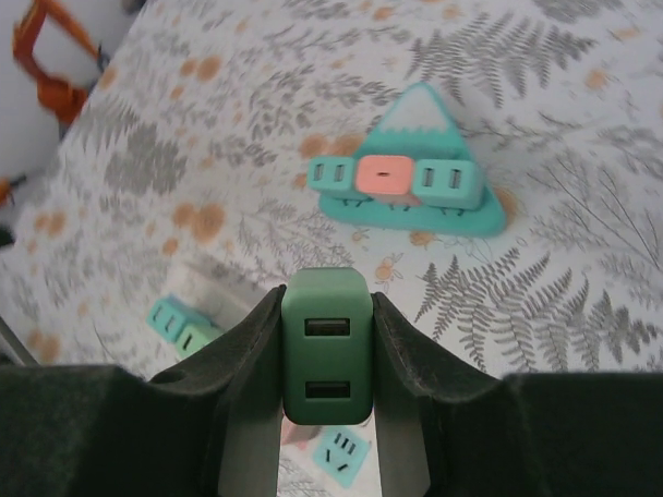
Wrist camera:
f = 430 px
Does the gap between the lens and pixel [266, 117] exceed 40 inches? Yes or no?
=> no
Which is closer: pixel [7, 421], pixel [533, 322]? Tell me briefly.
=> Of pixel [7, 421] and pixel [533, 322], the one in front from the camera's view is pixel [7, 421].
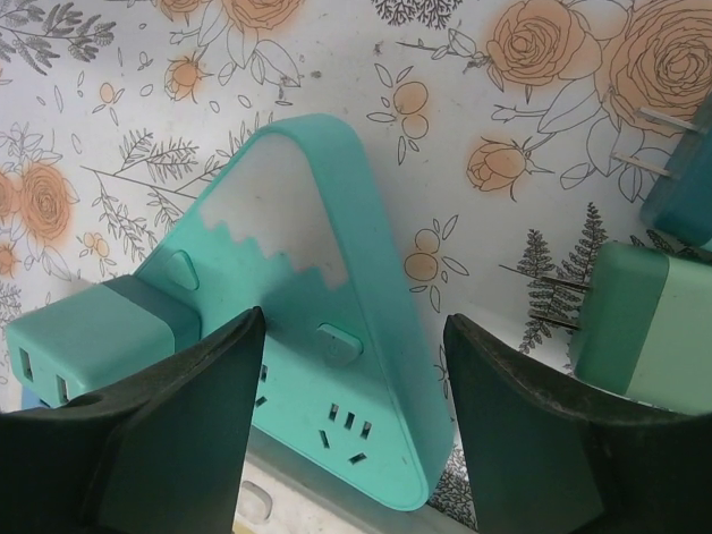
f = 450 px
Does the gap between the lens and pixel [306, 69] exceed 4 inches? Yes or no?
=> yes
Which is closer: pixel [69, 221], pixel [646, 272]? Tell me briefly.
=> Of pixel [69, 221] and pixel [646, 272], the one in front from the camera's view is pixel [646, 272].
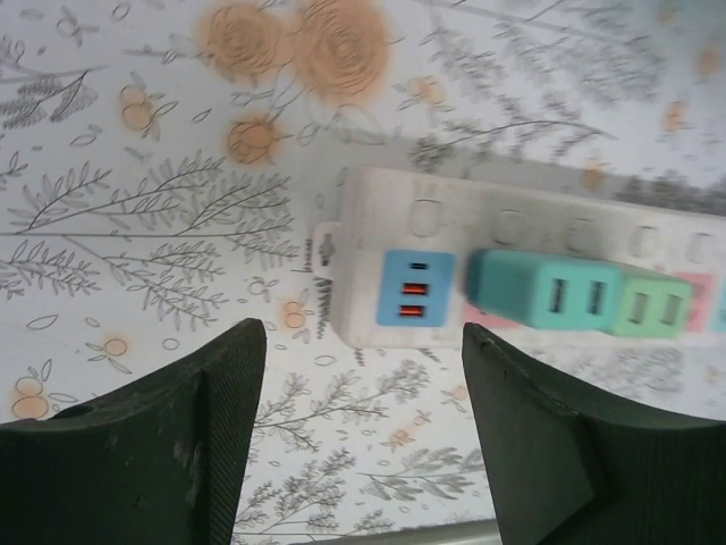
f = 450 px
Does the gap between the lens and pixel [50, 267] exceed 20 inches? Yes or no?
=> no
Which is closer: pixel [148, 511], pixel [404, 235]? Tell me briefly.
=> Of pixel [148, 511] and pixel [404, 235], the one in front from the camera's view is pixel [148, 511].
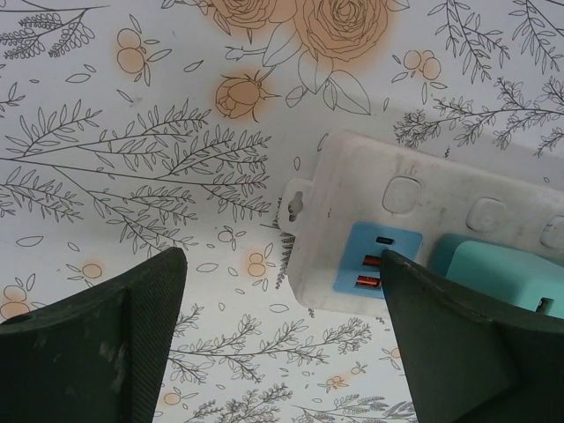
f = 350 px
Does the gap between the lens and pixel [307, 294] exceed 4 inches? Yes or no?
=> yes
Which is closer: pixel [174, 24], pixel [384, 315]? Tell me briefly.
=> Of pixel [174, 24] and pixel [384, 315], the one in front from the camera's view is pixel [174, 24].
